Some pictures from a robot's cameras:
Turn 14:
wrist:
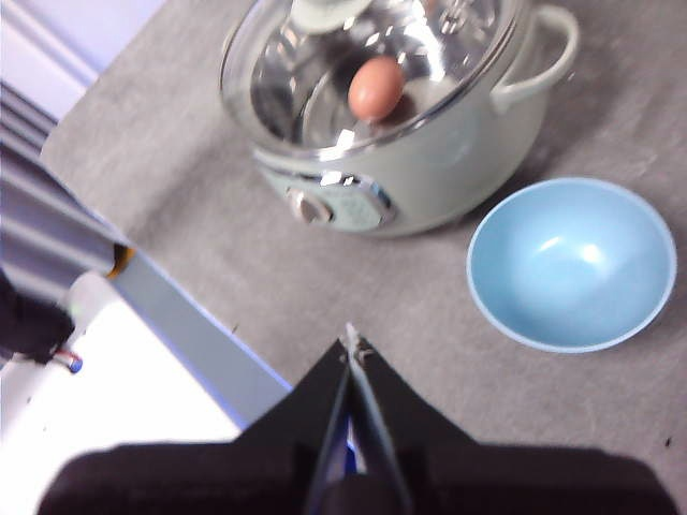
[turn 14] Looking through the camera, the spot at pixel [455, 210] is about 374mm away.
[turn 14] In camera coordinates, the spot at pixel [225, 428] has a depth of 422mm.
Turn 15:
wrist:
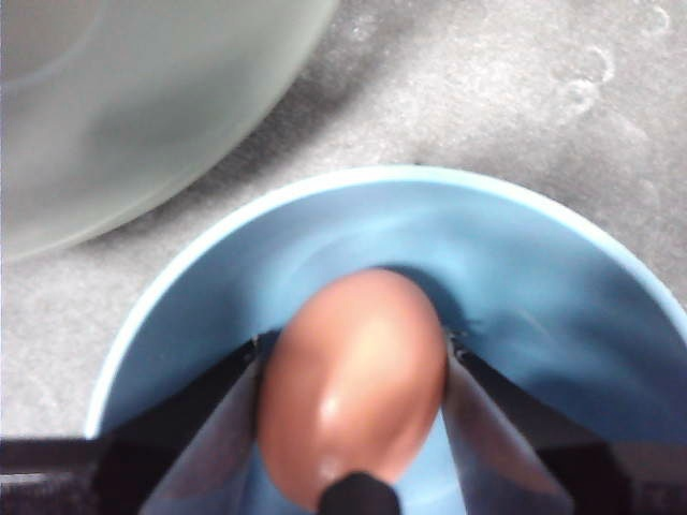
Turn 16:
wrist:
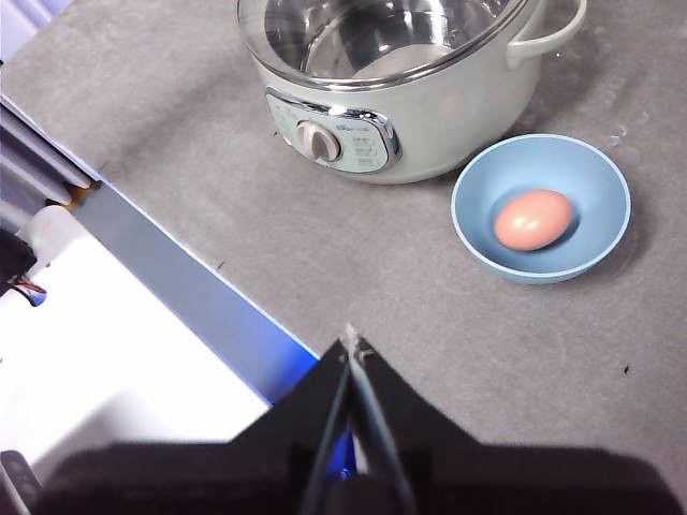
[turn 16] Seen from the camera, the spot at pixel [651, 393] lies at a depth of 327mm.
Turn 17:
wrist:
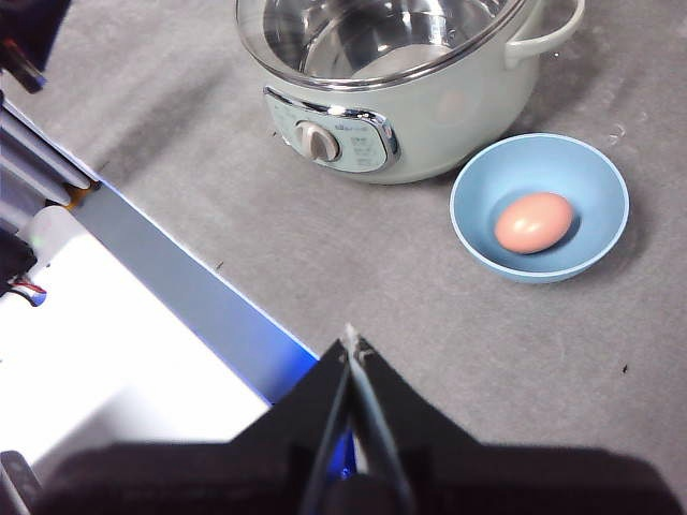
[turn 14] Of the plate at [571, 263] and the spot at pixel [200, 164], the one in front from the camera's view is the plate at [571, 263].
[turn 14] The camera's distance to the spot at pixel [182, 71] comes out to 678mm.
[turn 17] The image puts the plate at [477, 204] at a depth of 393mm.
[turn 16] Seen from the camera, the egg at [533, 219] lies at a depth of 361mm.
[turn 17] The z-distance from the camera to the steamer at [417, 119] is 353mm.
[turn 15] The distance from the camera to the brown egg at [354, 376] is 103mm.
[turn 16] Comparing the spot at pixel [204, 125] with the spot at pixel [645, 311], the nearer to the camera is the spot at pixel [645, 311].
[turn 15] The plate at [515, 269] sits 114mm from the camera.
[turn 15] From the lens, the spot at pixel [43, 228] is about 110mm away.
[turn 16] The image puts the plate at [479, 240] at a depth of 385mm.
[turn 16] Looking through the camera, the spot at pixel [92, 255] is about 503mm away.
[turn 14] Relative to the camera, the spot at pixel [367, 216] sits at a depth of 357mm.
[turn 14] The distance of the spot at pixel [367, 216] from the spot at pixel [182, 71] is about 464mm.
